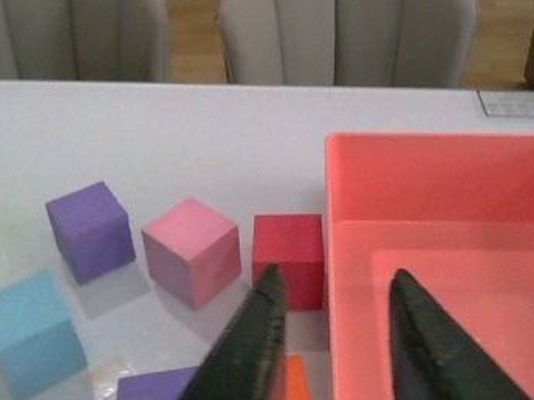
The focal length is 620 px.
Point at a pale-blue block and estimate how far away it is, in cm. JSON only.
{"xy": [25, 317], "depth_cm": 46.1}
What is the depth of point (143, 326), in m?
0.534
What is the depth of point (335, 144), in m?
0.590
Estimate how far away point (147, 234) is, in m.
0.541
